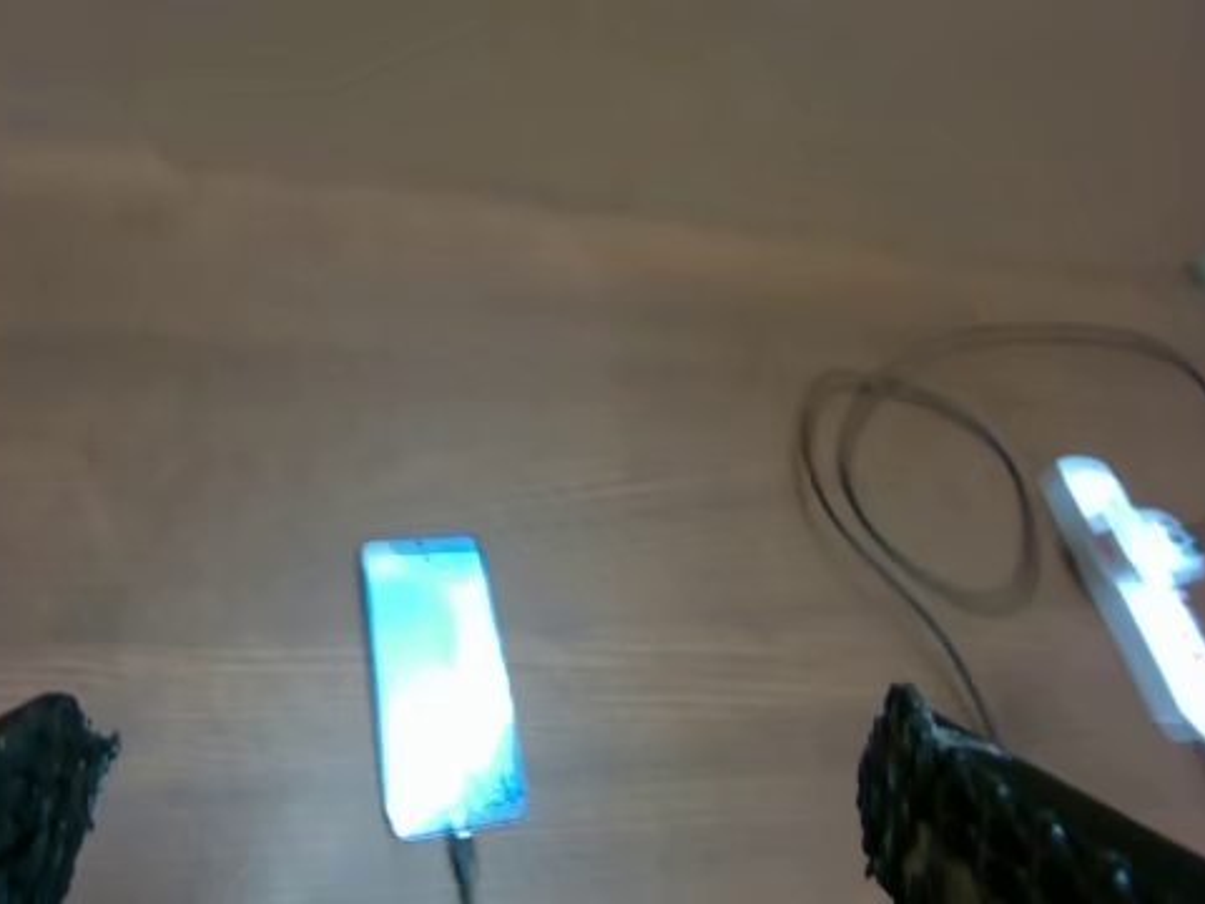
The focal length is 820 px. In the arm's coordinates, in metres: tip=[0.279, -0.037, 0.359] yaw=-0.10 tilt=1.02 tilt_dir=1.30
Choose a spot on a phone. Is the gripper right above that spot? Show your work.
Phone: at (443, 686)
Spot straight below the gripper: (287, 889)
Gap right in the picture ~ 0.072 m
Gap up in the picture ~ 0.104 m
Picture right, in the arm's axes = (cos(yaw), sin(yaw)) = (cos(-0.10), sin(-0.10)) = (0.995, -0.100)
Picture up, in the arm's axes = (-sin(yaw), cos(yaw)) = (0.100, 0.995)
Move = gap right * picture right + gap up * picture up = 0.072 * (0.995, -0.100) + 0.104 * (0.100, 0.995) = (0.082, 0.096) m
Target = tip + move = (0.279, -0.037) + (0.082, 0.096) = (0.361, 0.059) m
Distance to move = sqrt(0.082**2 + 0.096**2) = 0.126 m
Lined up (within 0.02 m)? 0.126 >= 0.02, so no
